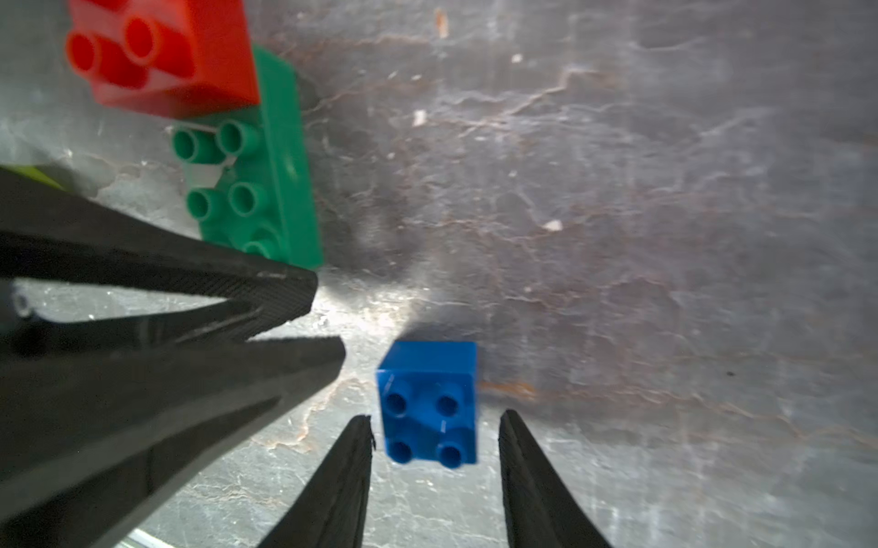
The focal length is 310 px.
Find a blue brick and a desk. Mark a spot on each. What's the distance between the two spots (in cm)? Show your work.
Blue brick: at (427, 402), depth ~ 9.7 cm
Desk: at (618, 190), depth ~ 9.2 cm
Gap across the image ~ 8.4 cm
Depth gap = 9.7 - 9.2 = 0.5 cm
Distance = sqrt(gap across the image**2 + depth gap**2) = sqrt(8.4**2 + 0.5**2) = 8.4 cm
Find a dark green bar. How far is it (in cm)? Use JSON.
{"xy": [280, 166], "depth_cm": 9.3}
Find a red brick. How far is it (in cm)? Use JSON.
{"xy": [166, 57], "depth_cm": 6.7}
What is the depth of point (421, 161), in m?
0.101
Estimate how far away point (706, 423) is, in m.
0.101
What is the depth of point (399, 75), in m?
0.097
